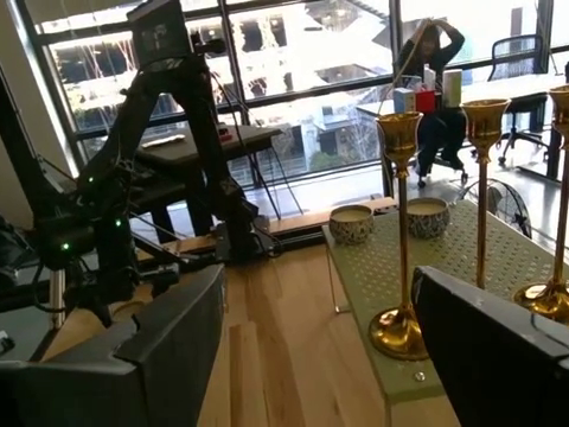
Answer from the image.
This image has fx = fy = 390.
1. Estimate how far the tall gold holder @ (x=551, y=300) sits to the left or right of the gripper tips. In cm, please.
right 21.5
2. Along the gripper's pointing direction, would the tall gold holder @ (x=551, y=300) lie beyond a 30 cm advance? Answer yes or no.
no
3. In the wrist-mounted camera's frame, is an up or a down shift needed to point at the tall gold holder @ (x=551, y=300)?
down
